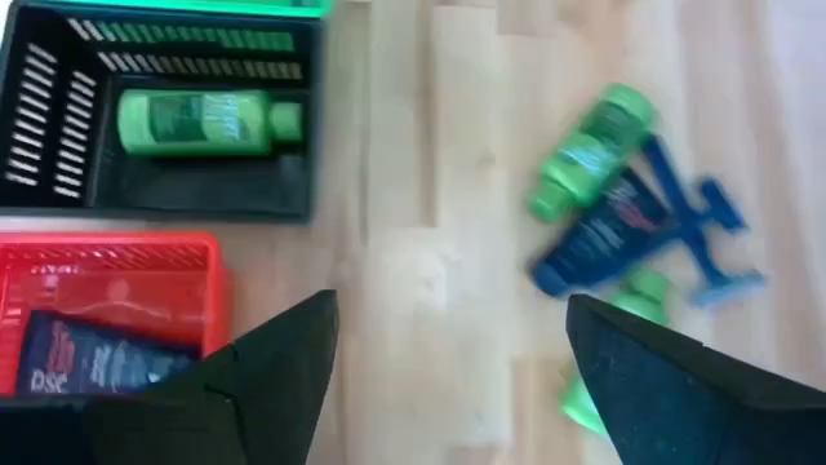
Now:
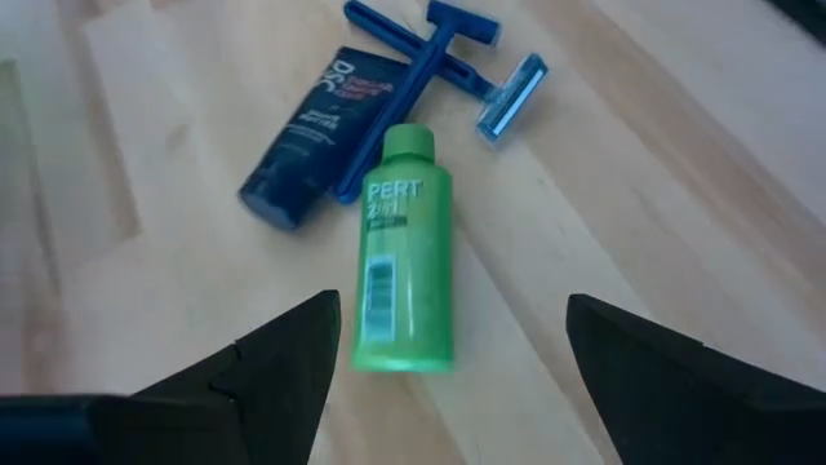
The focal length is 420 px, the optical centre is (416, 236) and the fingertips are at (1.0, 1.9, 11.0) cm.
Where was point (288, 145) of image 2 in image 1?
[582, 242]
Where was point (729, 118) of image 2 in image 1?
out of view
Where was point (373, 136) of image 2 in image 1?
[631, 265]
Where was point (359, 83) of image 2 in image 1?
[631, 207]
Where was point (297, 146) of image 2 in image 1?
[588, 246]
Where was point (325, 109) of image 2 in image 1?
[611, 225]
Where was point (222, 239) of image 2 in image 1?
[495, 269]
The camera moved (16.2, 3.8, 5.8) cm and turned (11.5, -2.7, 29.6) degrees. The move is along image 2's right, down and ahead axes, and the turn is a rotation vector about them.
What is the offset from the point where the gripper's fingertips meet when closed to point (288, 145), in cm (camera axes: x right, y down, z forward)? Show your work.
In image 1: (582, 242)
Lens distortion: small
Corrected for the turn = (582, 242) rotated by (-11.5, 2.7, -29.6) degrees = (607, 234)
Shift in x = 607 - 288 = 319 px
Pixels from centre = 607 - 416 = 191 px
Depth = (focal length * move right - pixels from centre * move ahead) / shift = (420 * 16.2 - 191 * 5.8) / 319 = (6804 - 1107.8) / 319 = 5696.2 / 319 = 17.9 cm
Right of the camera = (x - centre x) * depth / focal length = (288 - 416) * 17.9 / 420 = -5.5 cm
Down from the camera = (y - centre y) * depth / focal length = (145 - 236) * 17.9 / 420 = -3.9 cm
Offset = (right, down, depth) - fingertips = (-5.5, -3.9, 17.9) - (1.0, 1.9, 11.0) = (-6.5, -5.8, 6.9) cm
Between the fingers? no
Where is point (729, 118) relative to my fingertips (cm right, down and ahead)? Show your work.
In image 1: out of view, so can't triangulate
Depth ≈ 18.0 cm
Right of the camera ≈ 13.6 cm
Down from the camera ≈ -5.2 cm
Offset = (right, down, depth) - fingertips = (13.6, -5.2, 18.0) - (1.0, 1.9, 11.0) = (12.6, -7.1, 7.0) cm
Between the fingers? no
